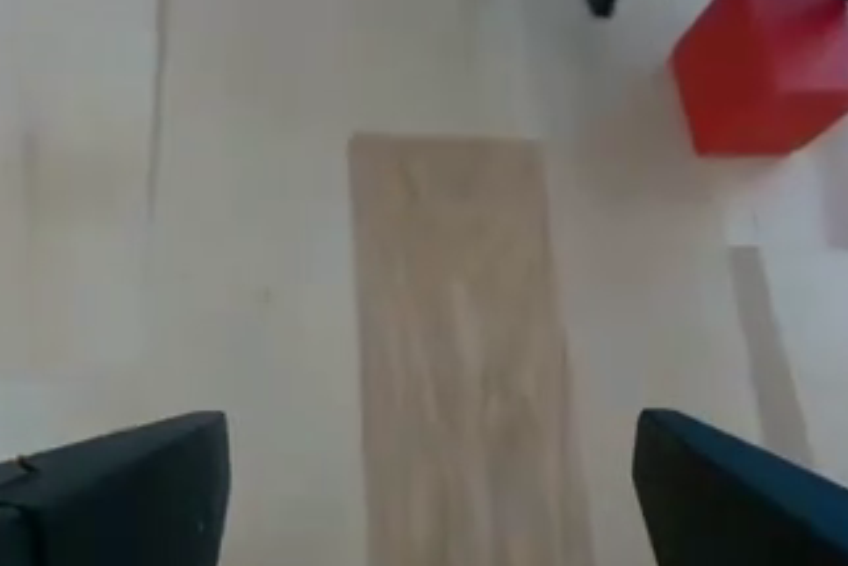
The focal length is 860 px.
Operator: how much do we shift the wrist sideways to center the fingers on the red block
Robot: The lateral shift required before the jaws line up with the red block is 8.3 cm to the right.
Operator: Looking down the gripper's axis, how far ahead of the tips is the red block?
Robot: The approach depth from the fingertips to the red block is about 10.1 cm.
